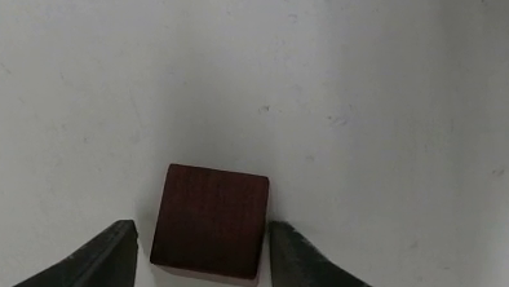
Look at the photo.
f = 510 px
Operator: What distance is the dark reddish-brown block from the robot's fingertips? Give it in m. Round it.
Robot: 0.01
